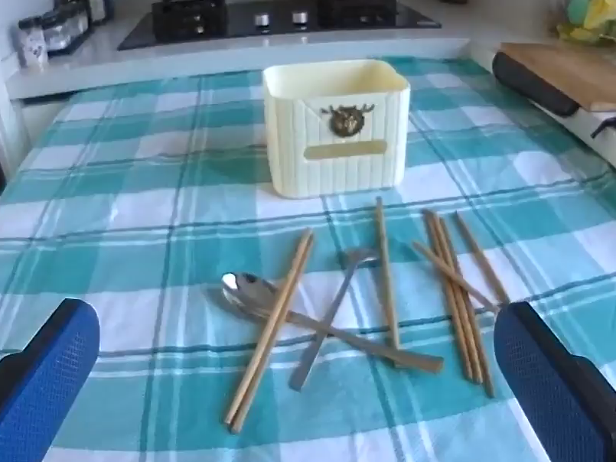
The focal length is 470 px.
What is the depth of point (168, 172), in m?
0.614
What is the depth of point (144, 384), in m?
0.329
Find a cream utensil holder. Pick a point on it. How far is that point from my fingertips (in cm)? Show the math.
Where the fingertips would meet: pixel (293, 293), depth ≈ 13.1 cm
Cream utensil holder: pixel (334, 121), depth ≈ 51.0 cm
Forward = object depth - fingertip depth = 51.0 - 13.1 = 37.9 cm
Right of the fingertips ≈ 4.4 cm
Down from the fingertips ≈ -8.8 cm
Total distance = √(forward² + right² + down²) = √(37.9² + 4.4² + (-8.8)²) = 39.2 cm
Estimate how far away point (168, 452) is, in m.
0.277
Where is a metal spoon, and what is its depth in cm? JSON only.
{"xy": [359, 255], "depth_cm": 44.5}
